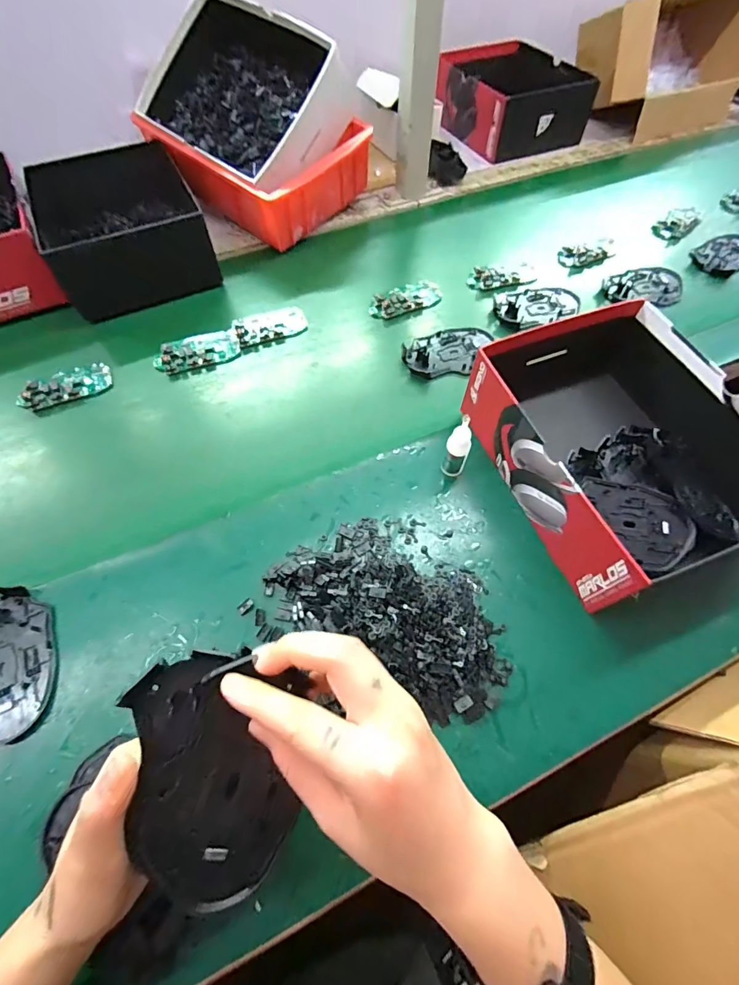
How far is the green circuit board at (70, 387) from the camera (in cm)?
48.9
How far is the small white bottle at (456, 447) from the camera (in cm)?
40.1
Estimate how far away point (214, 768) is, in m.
0.213
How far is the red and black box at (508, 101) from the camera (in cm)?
75.7
